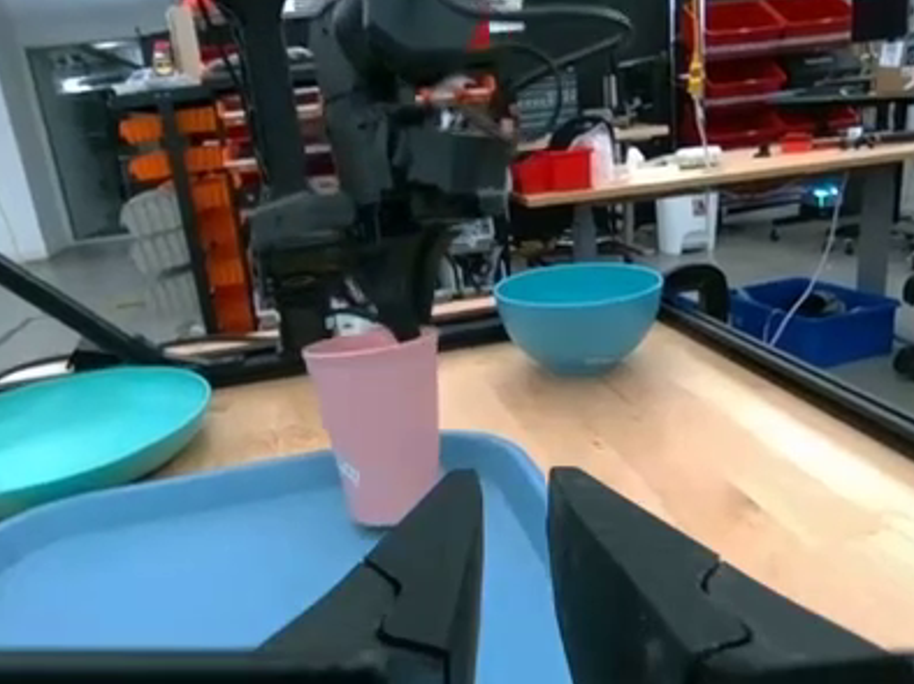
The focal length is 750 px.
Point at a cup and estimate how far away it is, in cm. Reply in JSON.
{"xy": [376, 420], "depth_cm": 43.0}
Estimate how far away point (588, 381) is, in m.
0.656
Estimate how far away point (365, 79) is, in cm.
42.3
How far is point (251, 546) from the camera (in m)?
0.476
